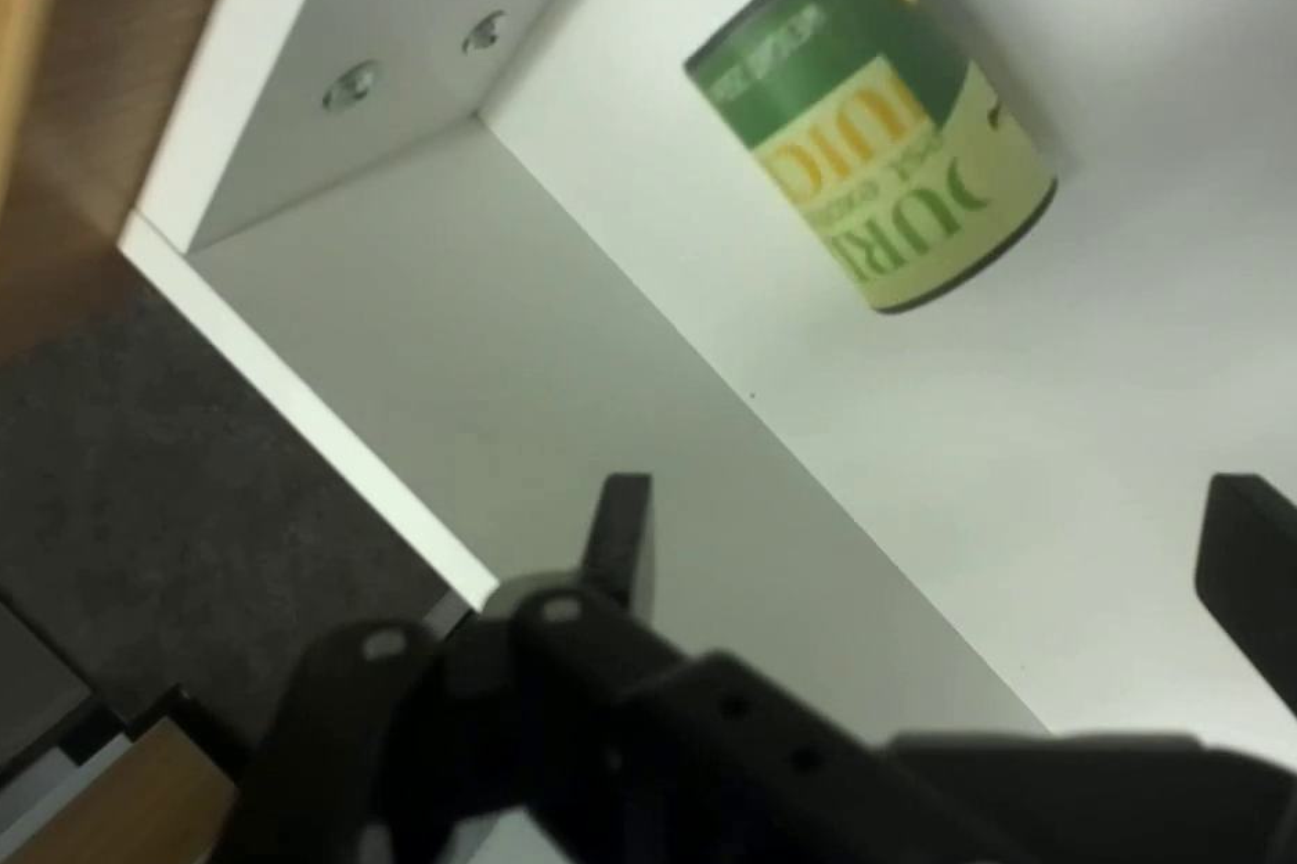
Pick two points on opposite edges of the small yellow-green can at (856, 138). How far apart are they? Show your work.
Physical size ≈ 4.0 cm
Edge pixels: (783, 194), (967, 56)
Size in pixels = √((967 − 783)² + (194 − 56)²) = 230 px
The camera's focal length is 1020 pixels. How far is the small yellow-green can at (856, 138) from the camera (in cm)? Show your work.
Distance from the camera = focal length × physical size ÷ size in pixels = 1020 × 4.0 ÷ 230 = 17.7 cm
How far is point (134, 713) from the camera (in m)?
2.46
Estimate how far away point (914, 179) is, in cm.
17.5
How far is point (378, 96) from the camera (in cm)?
20.2
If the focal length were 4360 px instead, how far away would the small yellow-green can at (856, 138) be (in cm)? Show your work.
Distance from the camera = focal length × physical size ÷ size in pixels = 4360 × 4.0 ÷ 230 = 75.8 cm
